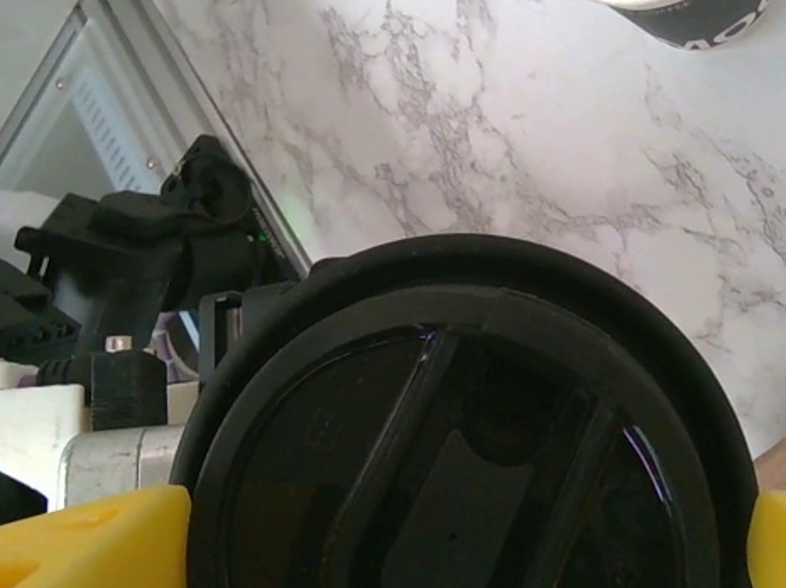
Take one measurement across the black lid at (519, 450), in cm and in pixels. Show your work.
True span ~ 8.4 cm
Endpoints: (181, 450), (744, 450)
Apparent span = 744 - 181 = 563 px
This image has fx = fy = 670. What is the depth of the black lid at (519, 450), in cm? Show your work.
Distance from the camera = focal length * true span / apparent span = 670 * 8.4 / 563 = 10.0 cm
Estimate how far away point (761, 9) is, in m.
0.288
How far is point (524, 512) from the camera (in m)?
0.095
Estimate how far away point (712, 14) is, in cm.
25.9
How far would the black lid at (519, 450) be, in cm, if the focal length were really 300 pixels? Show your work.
Distance from the camera = focal length * true span / apparent span = 300 * 8.4 / 563 = 4.5 cm
